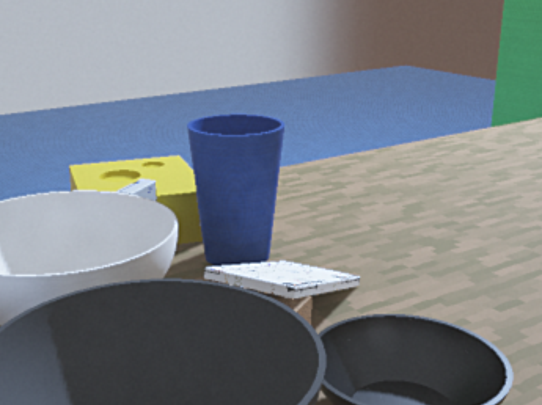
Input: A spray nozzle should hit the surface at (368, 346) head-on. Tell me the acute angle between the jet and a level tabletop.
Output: 36 deg.
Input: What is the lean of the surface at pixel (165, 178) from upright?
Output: 90 deg.
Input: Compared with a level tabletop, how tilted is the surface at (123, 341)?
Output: 55 deg.
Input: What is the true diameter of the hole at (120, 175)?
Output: 0.04m.
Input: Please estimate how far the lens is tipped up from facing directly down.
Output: 71 deg.
